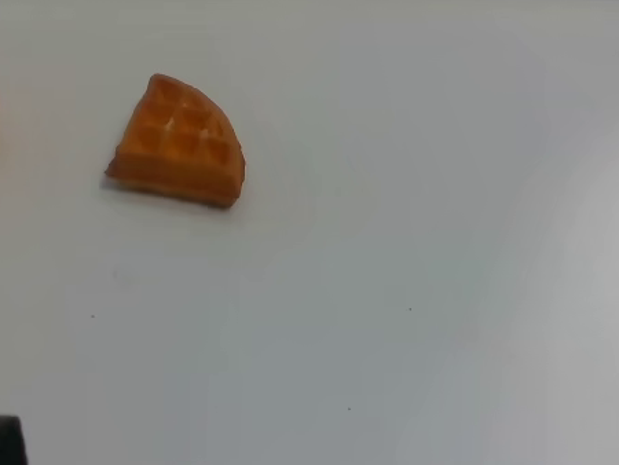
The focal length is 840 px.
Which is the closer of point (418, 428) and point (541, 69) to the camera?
point (418, 428)

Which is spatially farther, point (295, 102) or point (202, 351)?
point (295, 102)

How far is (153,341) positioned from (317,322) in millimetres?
91

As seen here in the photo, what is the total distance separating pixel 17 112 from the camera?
0.585 meters

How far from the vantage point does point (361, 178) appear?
1.815ft

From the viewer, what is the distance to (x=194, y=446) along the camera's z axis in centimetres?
42.3

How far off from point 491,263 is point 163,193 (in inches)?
8.31

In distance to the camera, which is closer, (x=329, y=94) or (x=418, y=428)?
(x=418, y=428)

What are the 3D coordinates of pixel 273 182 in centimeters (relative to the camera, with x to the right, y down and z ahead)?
(-2.4, -3.3, 54.9)

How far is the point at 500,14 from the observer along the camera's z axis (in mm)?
683

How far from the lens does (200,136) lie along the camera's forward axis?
52.3cm

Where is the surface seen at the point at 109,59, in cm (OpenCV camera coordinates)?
(-14.5, -12.6, 62.6)

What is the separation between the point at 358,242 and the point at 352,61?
18.1cm

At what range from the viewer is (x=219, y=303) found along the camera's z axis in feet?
1.583

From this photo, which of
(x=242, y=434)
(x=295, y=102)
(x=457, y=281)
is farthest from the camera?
(x=295, y=102)

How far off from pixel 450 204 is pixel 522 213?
0.046 m

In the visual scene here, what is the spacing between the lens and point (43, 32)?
645mm

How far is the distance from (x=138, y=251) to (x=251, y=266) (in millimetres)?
68

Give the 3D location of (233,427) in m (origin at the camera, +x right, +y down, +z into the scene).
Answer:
(-0.039, 0.100, 0.430)

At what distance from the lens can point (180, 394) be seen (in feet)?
1.451

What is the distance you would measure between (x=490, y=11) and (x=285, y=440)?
41.8 centimetres

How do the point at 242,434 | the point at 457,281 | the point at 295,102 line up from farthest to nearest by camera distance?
the point at 295,102
the point at 457,281
the point at 242,434

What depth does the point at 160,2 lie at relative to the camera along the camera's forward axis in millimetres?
678
